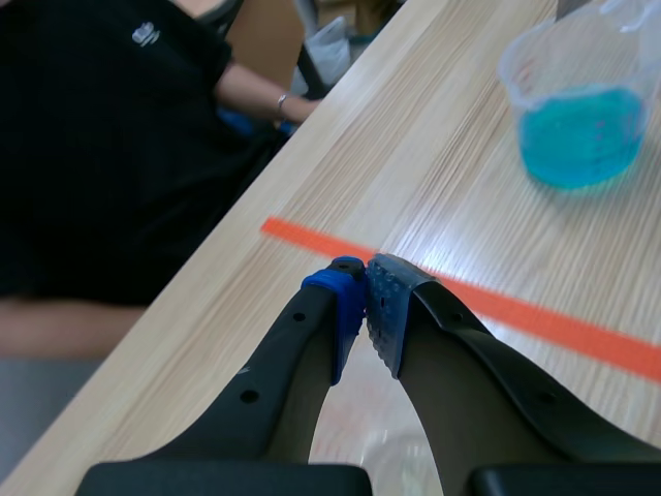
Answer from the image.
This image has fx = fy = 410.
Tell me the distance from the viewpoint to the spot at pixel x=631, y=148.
259 mm
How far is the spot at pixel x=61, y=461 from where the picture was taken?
339 mm
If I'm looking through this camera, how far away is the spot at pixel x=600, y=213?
269 mm
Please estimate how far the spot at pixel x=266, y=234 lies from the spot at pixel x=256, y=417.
345 mm
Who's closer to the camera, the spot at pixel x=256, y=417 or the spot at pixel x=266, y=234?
the spot at pixel x=256, y=417
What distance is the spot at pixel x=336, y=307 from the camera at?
105 mm
